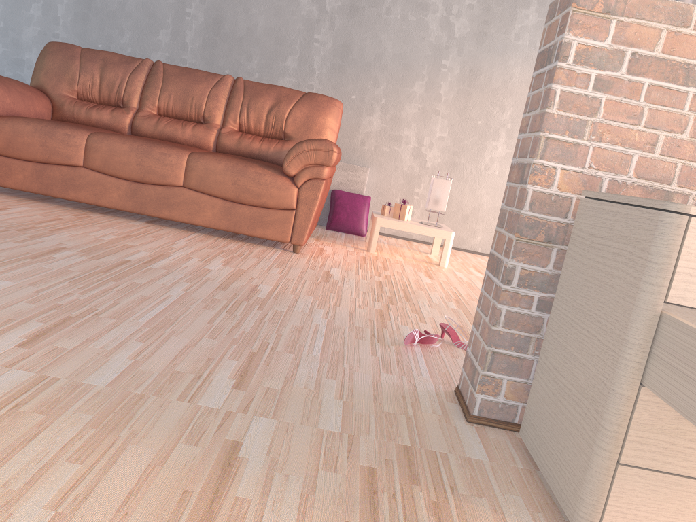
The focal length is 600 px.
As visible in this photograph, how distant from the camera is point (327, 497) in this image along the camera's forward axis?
3.45 feet

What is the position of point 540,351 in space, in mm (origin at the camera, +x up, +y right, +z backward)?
(-222, 469, -1472)

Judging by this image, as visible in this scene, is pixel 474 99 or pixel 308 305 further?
pixel 474 99

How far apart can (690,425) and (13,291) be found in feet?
5.80

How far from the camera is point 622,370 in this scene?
3.35 feet

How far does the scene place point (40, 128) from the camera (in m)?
3.29

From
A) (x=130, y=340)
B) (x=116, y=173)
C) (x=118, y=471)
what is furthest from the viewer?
(x=116, y=173)

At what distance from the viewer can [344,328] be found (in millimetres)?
2106

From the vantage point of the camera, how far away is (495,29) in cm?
482

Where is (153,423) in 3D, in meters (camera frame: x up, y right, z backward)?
(-0.32, -0.38, -1.19)

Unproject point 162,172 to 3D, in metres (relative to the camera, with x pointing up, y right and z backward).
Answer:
(0.49, -1.02, -3.30)

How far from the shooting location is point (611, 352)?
1.06 metres

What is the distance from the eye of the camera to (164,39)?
4.88 m

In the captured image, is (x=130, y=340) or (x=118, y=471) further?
(x=130, y=340)

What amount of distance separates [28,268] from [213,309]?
2.17 feet

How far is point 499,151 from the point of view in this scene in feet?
16.3

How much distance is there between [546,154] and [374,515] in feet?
2.88

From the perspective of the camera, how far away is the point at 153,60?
193 inches

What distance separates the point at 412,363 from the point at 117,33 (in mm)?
4238

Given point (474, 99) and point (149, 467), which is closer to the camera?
point (149, 467)

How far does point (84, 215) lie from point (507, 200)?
2505 millimetres

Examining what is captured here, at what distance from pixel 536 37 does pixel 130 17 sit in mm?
3269

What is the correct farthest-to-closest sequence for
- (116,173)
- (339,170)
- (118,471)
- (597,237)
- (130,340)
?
(339,170) > (116,173) > (130,340) > (597,237) > (118,471)
